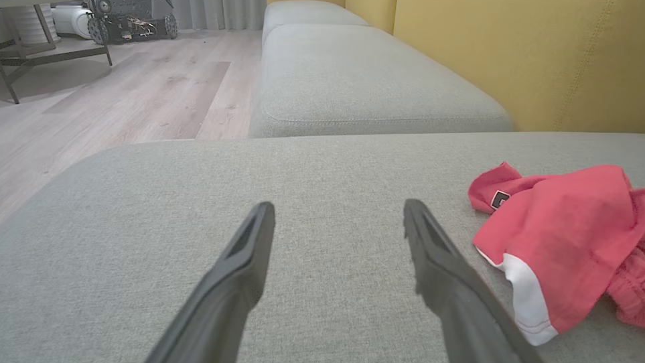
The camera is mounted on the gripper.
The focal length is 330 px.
Question: Which one's further back, the surface at [490, 266] or the surface at [65, 110]?
Answer: surface at [65, 110]

Question: How far off is the surface at [284, 308] from whoever took this picture (cm)?
Answer: 22.8

Question: What is the distance between the camera and the surface at [261, 173] (cm)?
Answer: 37.6

Question: Camera-to-surface at [31, 187] range (cm)?
Answer: 100.3

Question: Of the surface at [309, 120] and the surface at [276, 339], which is a longer way from the camera?
Answer: surface at [309, 120]

